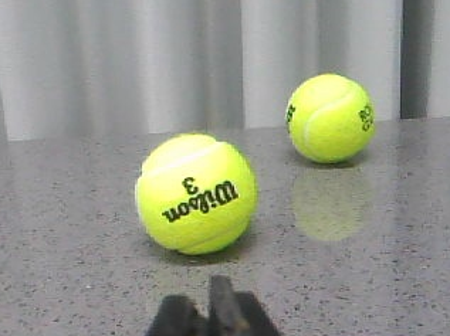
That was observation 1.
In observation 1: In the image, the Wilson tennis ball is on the right.
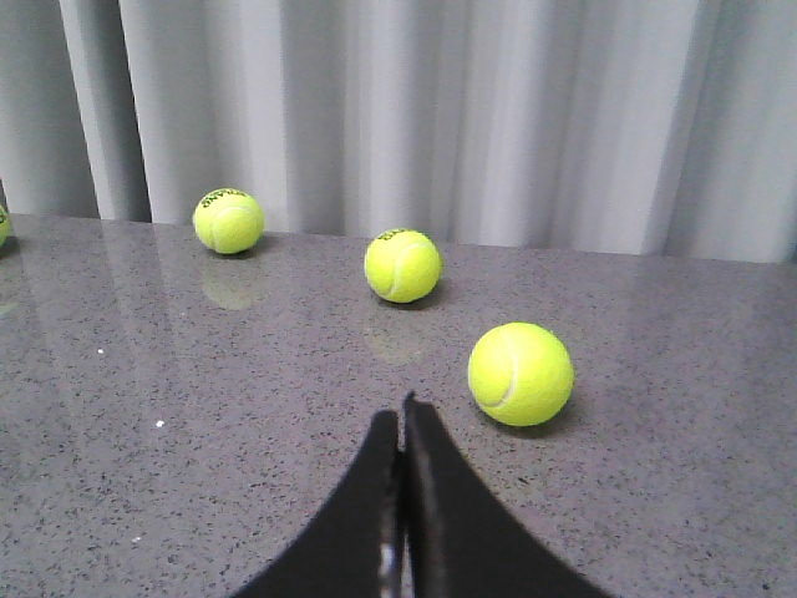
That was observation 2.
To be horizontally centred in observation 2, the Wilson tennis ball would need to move right.
